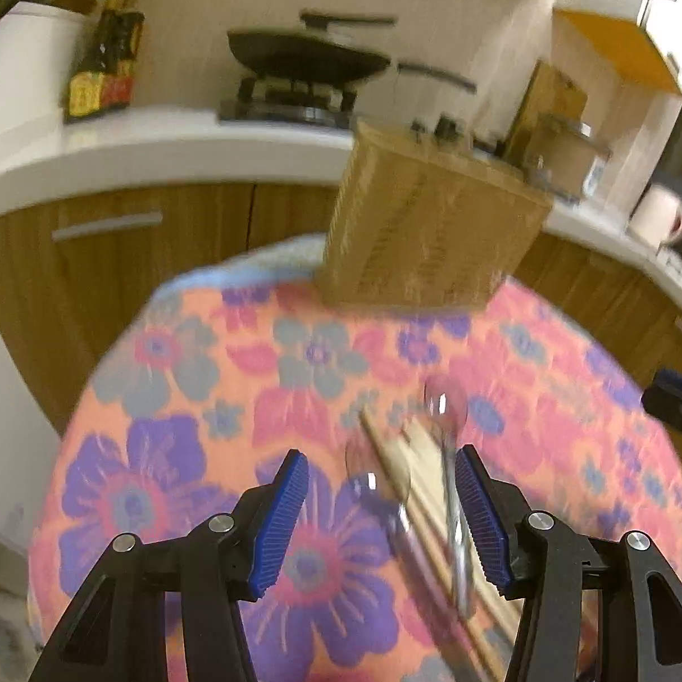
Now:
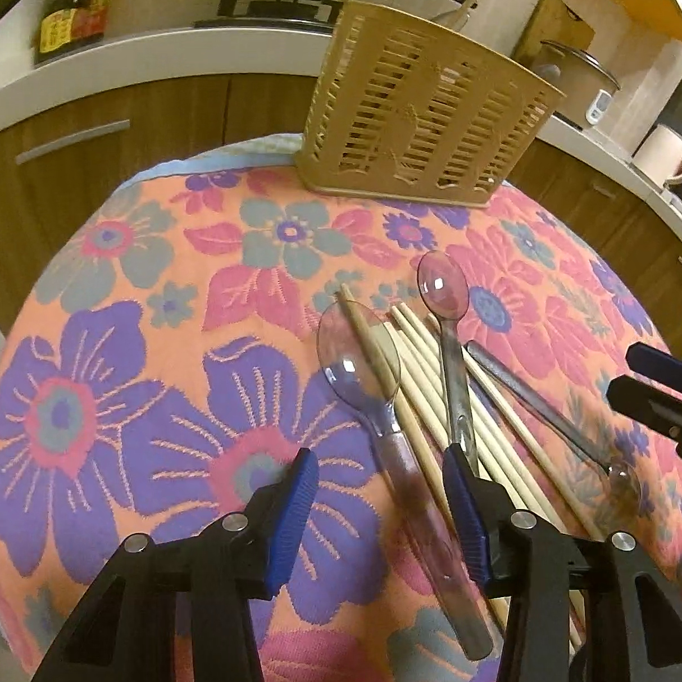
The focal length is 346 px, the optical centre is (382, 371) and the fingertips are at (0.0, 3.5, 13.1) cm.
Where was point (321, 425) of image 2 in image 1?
[350, 524]
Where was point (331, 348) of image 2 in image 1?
[356, 461]
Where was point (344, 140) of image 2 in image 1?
[362, 264]
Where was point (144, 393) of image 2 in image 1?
[206, 493]
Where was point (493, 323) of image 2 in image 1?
[489, 428]
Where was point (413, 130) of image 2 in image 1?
[421, 251]
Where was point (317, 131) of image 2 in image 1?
[337, 256]
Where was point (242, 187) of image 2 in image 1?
[273, 305]
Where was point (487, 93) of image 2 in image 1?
[484, 213]
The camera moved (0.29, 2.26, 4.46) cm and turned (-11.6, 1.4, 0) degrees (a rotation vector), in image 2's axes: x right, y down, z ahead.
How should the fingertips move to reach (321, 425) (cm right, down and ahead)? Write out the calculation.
Match in image 1: (350, 524)
Lens distortion: too large to triangulate
Depth by eye ≈ 13.9 cm
Right of the camera = (x - centre x) · depth / focal length = (321 - 382) · 13.9 / 346 = -2.5 cm
Down from the camera = (y - centre y) · depth / focal length = (425 - 371) · 13.9 / 346 = 2.2 cm
Offset = (right, down, depth) - fingertips = (-2.5, 2.2, 13.9) - (0.0, 3.5, 13.1) = (-2.5, -1.3, 0.8) cm
Would the fingertips close on that exact spot? maybe
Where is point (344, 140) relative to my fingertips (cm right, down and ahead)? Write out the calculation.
Match in image 1: (362, 264)
Lens distortion: too large to triangulate
Depth by eye ≈ 19.5 cm
Right of the camera ≈ -2.6 cm
Down from the camera ≈ -15.6 cm
Offset = (right, down, depth) - fingertips = (-2.6, -15.6, 19.5) - (0.0, 3.5, 13.1) = (-2.6, -19.1, 6.4) cm
Would the fingertips close on that exact spot? no
